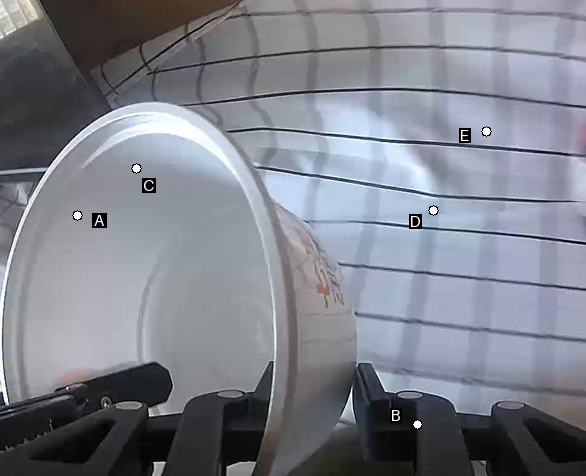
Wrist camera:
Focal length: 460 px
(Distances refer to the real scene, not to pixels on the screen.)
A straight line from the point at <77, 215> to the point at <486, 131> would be 282 millimetres long.
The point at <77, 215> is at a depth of 151 millimetres.
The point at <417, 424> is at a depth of 80 millimetres.
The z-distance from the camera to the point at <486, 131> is 315 millimetres.
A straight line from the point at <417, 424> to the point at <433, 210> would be 288 millimetres long.
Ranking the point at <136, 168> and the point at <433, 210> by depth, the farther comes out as the point at <433, 210>.
